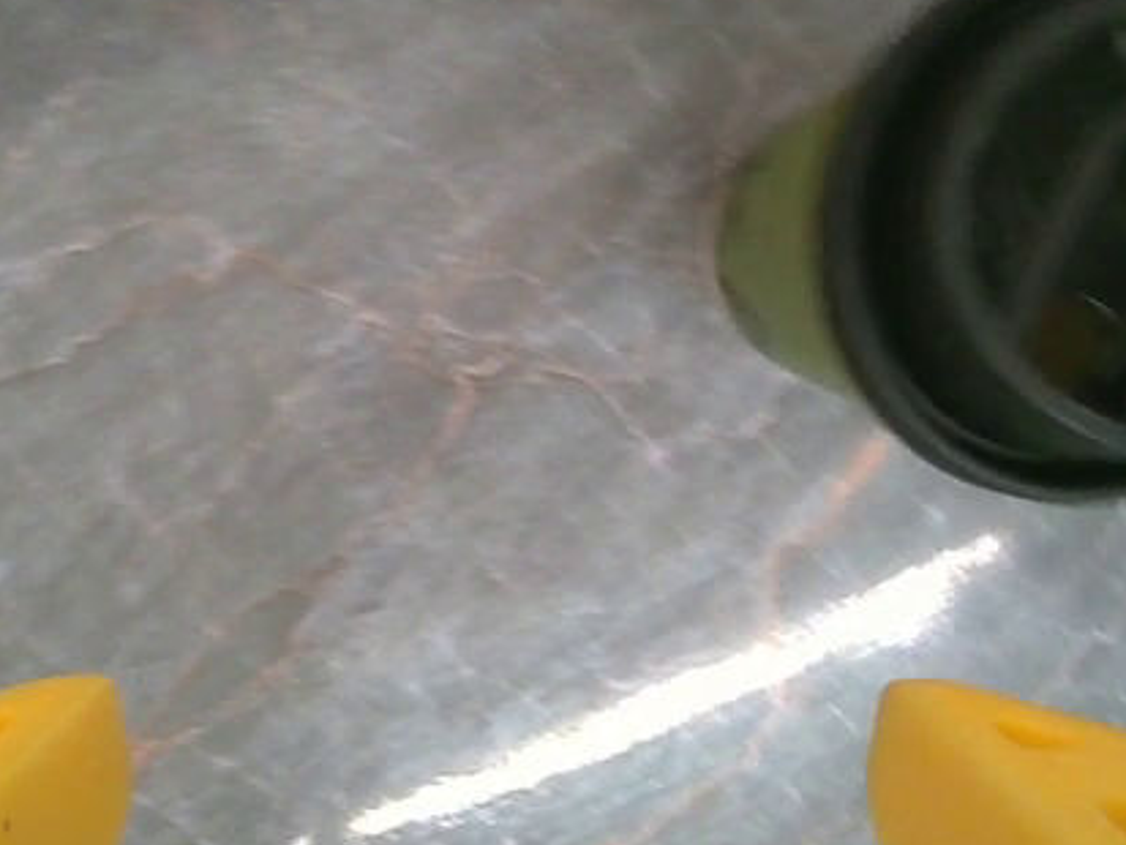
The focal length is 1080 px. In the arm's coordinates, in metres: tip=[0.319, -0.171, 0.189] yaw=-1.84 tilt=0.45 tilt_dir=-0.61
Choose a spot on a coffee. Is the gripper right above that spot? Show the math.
Coffee: at (1070, 222)
Where the gripper would land: (390, 455)
Offset right in the image: about 0.095 m
Offset up in the image: about 0.048 m
Image right, in the arm's axes = (cos(yaw), sin(yaw)) = (cos(-1.84), sin(-1.84)) = (-0.266, -0.964)
Image up, in the arm's axes = (-sin(yaw), cos(yaw)) = (0.964, -0.266)
Move = offset right * image right + offset up * image up = 0.095 * (-0.266, -0.964) + 0.048 * (0.964, -0.266) = (0.021, -0.104) m
Goal = tip + move = (0.319, -0.171) + (0.021, -0.104) = (0.340, -0.275) m
Distance to move = sqrt(0.021^2 + (-0.104)^2) = 0.106 m
Lined up (within 0.02 m)? 0.106 >= 0.02, so no
